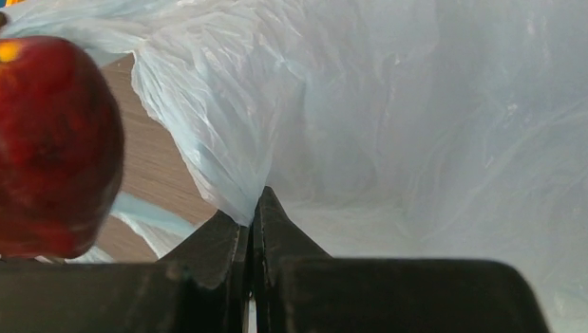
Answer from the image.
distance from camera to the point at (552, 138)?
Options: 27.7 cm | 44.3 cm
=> 27.7 cm
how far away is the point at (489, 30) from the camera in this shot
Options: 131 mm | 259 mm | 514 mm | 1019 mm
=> 259 mm
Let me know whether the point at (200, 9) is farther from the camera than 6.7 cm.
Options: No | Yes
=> Yes
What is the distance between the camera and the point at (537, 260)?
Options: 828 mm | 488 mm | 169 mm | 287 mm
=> 287 mm
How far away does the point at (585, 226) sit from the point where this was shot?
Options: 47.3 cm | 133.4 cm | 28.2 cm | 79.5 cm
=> 28.2 cm
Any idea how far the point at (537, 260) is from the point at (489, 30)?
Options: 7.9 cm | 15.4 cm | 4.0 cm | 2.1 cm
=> 15.4 cm
